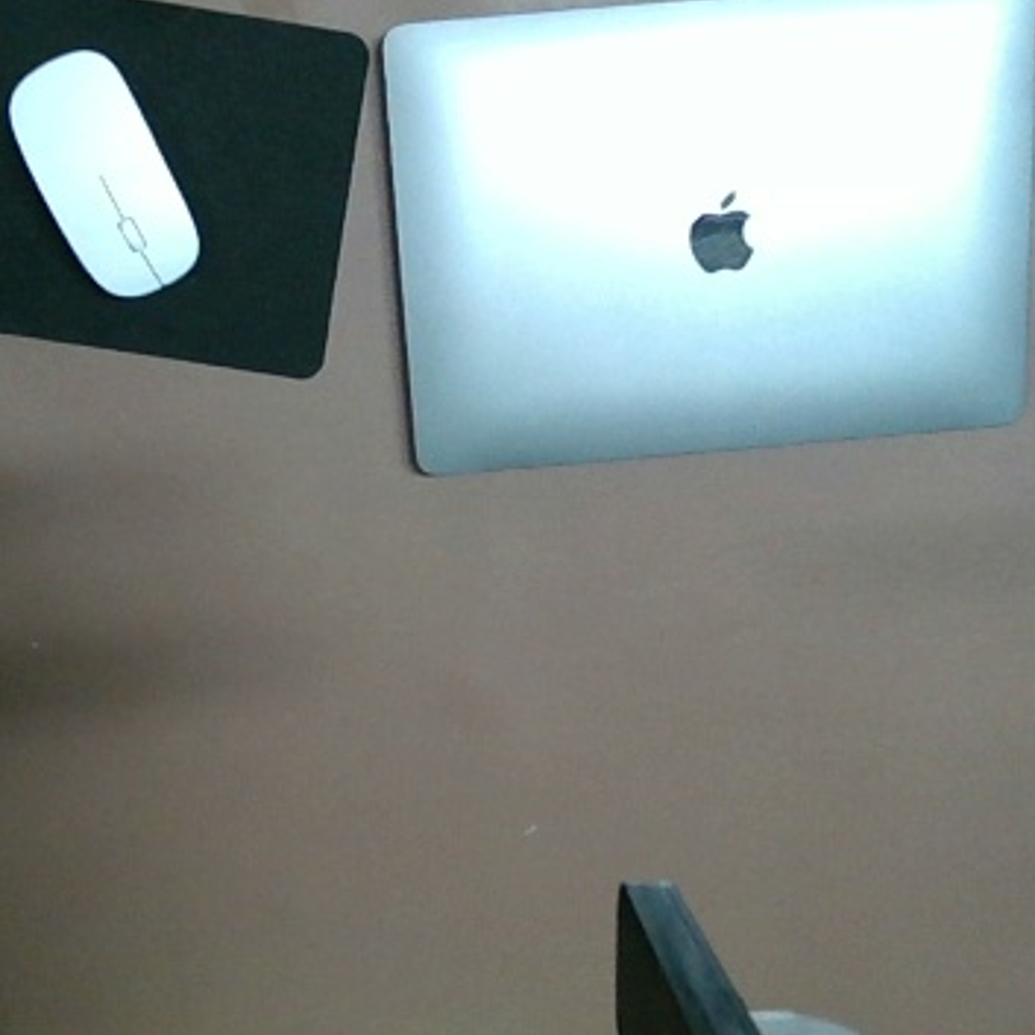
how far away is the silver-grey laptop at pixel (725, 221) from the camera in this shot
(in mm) 538mm
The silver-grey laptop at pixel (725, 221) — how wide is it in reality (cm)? 21cm
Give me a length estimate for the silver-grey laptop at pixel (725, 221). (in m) 0.30m
